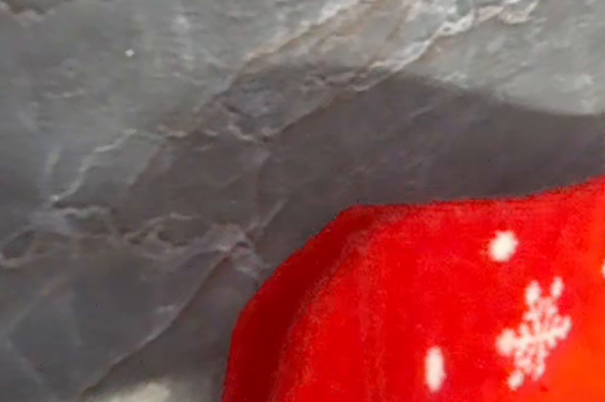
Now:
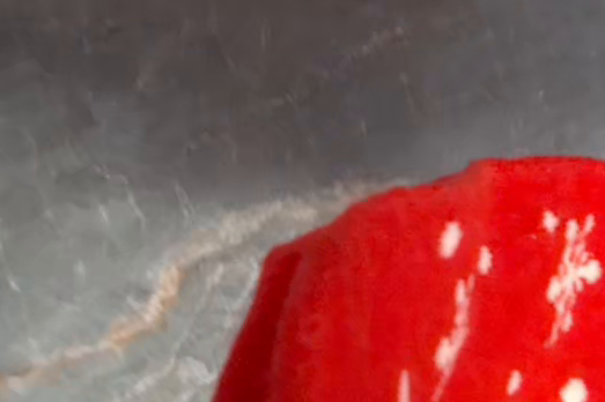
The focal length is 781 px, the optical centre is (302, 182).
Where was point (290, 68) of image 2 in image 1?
out of view
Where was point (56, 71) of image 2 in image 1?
out of view
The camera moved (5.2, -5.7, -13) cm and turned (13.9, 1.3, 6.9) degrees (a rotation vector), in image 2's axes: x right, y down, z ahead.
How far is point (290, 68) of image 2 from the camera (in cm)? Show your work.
In image 1: out of view, so can't triangulate
Depth ≈ 27.3 cm
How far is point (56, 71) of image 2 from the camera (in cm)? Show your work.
In image 1: out of view, so can't triangulate
Depth ≈ 24.0 cm
